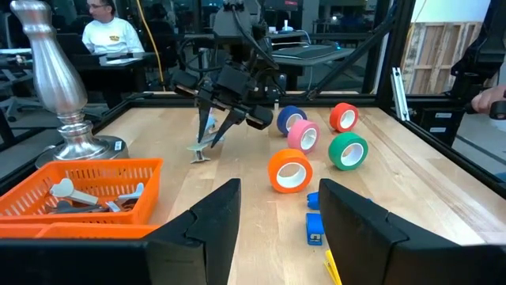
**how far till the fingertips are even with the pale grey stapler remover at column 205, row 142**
Around 0.347m.

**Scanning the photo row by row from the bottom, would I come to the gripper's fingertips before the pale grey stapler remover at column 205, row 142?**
Yes.

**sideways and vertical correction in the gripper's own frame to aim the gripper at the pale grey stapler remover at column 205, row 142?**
0.103m left and 0.101m down.

